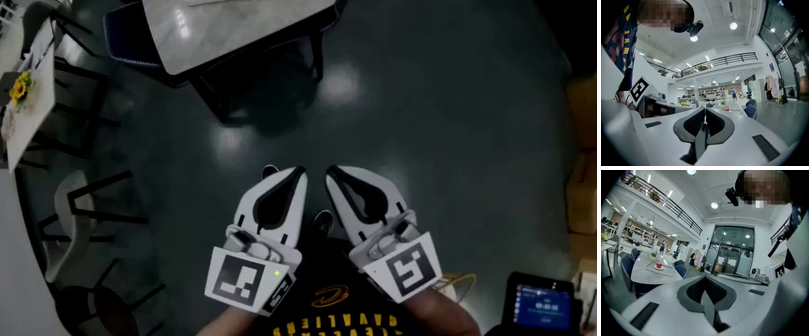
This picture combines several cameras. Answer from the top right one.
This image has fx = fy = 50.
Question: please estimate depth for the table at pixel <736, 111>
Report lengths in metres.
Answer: The depth is 0.710 m.

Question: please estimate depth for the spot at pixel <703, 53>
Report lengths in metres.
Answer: The depth is 4.962 m.

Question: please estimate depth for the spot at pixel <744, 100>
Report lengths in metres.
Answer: The depth is 4.435 m.

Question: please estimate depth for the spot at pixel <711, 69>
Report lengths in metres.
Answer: The depth is 3.392 m.

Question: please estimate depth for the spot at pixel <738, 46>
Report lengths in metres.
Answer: The depth is 3.197 m.

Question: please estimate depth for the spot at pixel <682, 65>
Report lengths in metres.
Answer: The depth is 6.542 m.

